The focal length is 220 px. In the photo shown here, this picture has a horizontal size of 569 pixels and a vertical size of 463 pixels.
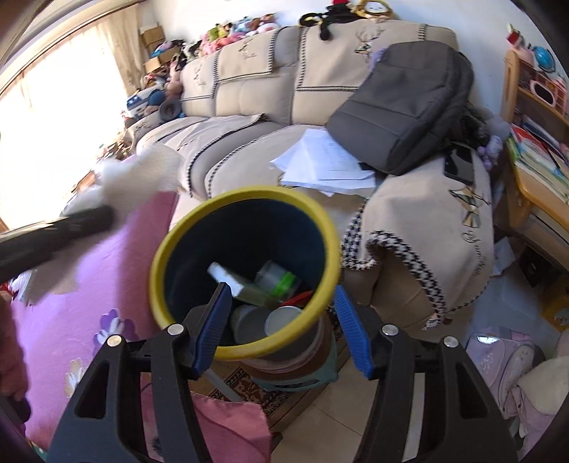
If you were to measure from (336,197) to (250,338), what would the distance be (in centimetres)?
39.1

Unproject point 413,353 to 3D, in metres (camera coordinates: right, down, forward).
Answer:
(0.046, 0.042, 0.058)

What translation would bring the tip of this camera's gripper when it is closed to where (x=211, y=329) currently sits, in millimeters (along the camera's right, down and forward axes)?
(-31, 4, -47)

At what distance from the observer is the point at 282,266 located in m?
0.39

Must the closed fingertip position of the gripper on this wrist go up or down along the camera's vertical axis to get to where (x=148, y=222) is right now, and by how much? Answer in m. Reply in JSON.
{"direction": "up", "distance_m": 0.053}

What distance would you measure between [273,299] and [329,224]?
0.19 metres

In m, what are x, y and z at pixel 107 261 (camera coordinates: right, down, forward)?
(-0.217, 0.036, 0.206)

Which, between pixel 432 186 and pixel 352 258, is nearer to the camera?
pixel 432 186

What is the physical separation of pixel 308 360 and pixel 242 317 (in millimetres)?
194

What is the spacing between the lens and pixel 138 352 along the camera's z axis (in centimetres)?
6.2

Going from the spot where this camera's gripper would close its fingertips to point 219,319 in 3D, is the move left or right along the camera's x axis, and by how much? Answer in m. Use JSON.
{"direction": "left", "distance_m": 0.030}

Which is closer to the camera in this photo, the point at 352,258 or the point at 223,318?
the point at 223,318

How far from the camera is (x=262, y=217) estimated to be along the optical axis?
0.32 metres

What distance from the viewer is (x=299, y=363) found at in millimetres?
399

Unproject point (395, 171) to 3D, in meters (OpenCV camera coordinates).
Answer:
(0.238, -0.129, 0.406)

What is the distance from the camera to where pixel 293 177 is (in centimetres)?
48.7

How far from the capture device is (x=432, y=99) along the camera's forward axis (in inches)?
12.83

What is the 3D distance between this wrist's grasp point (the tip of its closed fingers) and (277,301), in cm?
25.1

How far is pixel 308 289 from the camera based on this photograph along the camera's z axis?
39.0cm

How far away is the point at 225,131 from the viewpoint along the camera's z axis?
1.00m

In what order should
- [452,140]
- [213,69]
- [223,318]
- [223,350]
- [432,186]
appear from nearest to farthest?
[223,318] → [223,350] → [432,186] → [452,140] → [213,69]

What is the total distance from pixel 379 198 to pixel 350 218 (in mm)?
137

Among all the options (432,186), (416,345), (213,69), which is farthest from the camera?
(213,69)

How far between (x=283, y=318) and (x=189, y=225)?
0.20 meters

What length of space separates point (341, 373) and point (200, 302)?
24.26 inches

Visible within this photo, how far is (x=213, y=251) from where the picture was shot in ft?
1.10

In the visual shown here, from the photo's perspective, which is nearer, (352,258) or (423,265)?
(423,265)
